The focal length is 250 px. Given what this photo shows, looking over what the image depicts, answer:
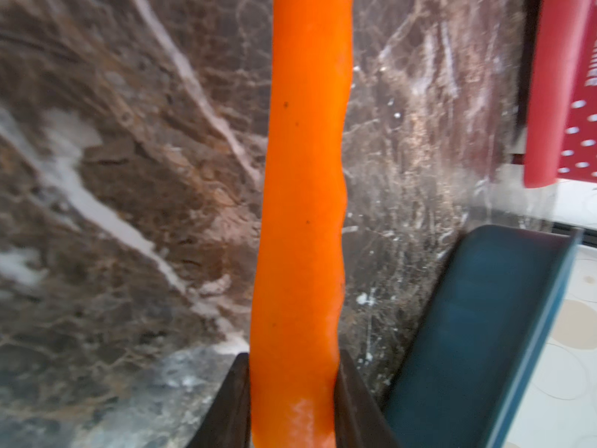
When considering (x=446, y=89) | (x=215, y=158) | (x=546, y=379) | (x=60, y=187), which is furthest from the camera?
(x=546, y=379)

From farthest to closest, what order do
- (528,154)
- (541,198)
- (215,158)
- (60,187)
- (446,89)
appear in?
(541,198) > (528,154) > (446,89) > (215,158) > (60,187)

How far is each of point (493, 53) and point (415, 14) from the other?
11.3 cm

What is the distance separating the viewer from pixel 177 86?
7.1 centimetres

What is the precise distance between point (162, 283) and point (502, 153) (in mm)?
324

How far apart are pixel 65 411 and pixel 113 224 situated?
0.184ft

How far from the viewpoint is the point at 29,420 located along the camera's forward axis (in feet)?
0.229

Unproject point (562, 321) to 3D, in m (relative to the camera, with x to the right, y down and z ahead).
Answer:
(0.618, 0.213, 0.600)

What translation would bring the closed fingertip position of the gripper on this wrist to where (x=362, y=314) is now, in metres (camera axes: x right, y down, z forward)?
(0.044, 0.007, 0.075)

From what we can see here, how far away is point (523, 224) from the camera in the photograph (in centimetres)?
41.7

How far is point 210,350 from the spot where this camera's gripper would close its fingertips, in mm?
35

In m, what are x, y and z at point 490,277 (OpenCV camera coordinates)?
(0.155, 0.040, 0.205)

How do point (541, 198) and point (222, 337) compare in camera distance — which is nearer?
point (222, 337)

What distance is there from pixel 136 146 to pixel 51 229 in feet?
0.093

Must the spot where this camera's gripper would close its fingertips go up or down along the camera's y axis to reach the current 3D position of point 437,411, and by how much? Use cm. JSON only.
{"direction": "down", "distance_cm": 8.1}

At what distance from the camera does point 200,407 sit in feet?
0.347

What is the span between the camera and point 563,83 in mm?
217

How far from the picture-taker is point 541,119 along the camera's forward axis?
241 mm

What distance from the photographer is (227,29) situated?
7.6 centimetres

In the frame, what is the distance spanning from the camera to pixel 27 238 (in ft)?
0.197

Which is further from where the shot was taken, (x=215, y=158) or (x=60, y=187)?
(x=215, y=158)

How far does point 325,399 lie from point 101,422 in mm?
76

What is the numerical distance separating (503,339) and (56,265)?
248mm

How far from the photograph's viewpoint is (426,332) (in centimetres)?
22.2

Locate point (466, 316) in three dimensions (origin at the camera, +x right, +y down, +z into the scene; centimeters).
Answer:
(13.5, 7.0, 20.5)

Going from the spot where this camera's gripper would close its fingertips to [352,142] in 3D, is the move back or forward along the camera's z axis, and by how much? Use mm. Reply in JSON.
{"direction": "forward", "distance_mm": 27}
